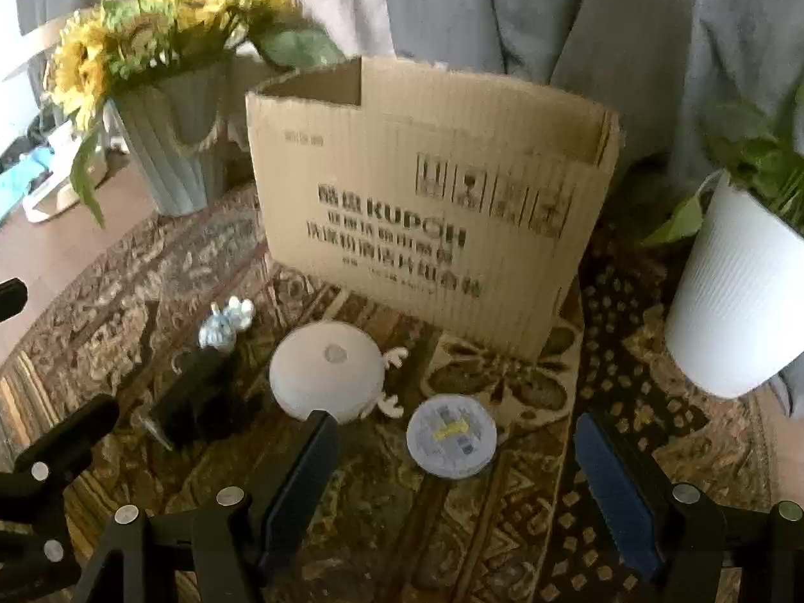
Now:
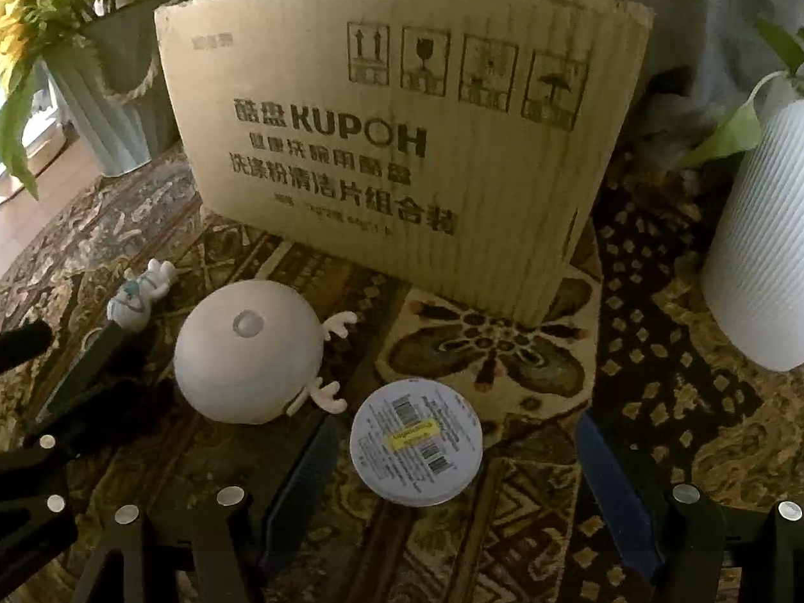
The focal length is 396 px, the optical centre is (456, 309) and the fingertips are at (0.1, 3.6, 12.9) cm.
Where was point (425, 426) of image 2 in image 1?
[459, 425]
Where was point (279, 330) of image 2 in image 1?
[358, 359]
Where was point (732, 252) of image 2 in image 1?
[685, 306]
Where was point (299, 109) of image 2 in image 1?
[374, 203]
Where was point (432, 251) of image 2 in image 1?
[462, 307]
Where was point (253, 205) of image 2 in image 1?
[322, 262]
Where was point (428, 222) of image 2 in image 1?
[461, 289]
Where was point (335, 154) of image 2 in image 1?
[398, 237]
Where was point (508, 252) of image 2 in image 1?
[515, 311]
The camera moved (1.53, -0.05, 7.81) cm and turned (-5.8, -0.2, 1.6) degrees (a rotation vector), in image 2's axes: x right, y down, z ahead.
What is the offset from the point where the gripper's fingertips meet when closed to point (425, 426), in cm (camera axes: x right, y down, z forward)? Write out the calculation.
Match in image 1: (459, 425)
Lens distortion: small
With the camera's turn undone = (459, 425) rotated by (5.8, 0.2, -1.6) degrees = (463, 382)
Parallax in y = 382 - 426 = -44 px
Pixels from centre = 382 - 309 = 73 px
Depth = (focal length * move down - pixels from centre * move ahead) / parallax = (396 * (-0.05) - 73 * 7.81) / (-44) = (-19.8 - 570.13) / (-44) = -589.93 / (-44) = 13.4 cm
Right of the camera = (x - centre x) * depth / focal length = (425 - 456) * 13.4 / 396 = -1.0 cm
Down from the camera = (y - centre y) * depth / focal length = (426 - 309) * 13.4 / 396 = 4.0 cm
Offset = (right, down, depth) - fingertips = (-1.0, 4.0, 13.4) - (0.1, 3.6, 12.9) = (-1.1, 0.4, 0.5) cm
If I closed now, would that point be between the fingertips? yes
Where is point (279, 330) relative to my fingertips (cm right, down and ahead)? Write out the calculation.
Match in image 1: (358, 359)
Lens distortion: too large to triangulate
Depth by eye ~ 14.7 cm
Right of the camera ~ -7.1 cm
Down from the camera ~ 0.9 cm
Offset = (right, down, depth) - fingertips = (-7.1, 0.9, 14.7) - (0.1, 3.6, 12.9) = (-7.2, -2.7, 1.8) cm
If I closed now, would that point be between the fingertips? no
